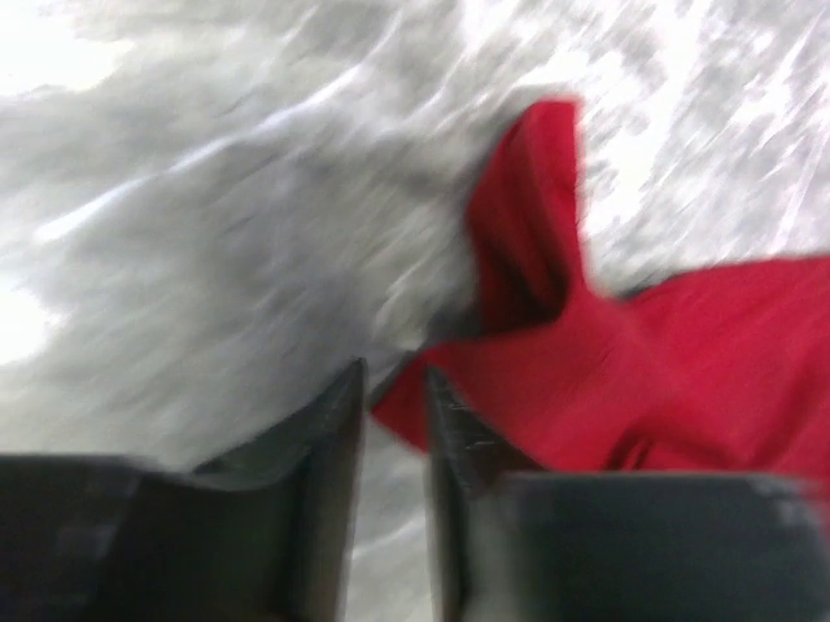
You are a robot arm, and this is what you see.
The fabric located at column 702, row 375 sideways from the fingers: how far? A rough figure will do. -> Best guess: 13 cm to the right.
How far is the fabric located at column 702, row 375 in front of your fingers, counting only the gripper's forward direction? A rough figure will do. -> About 4 cm.
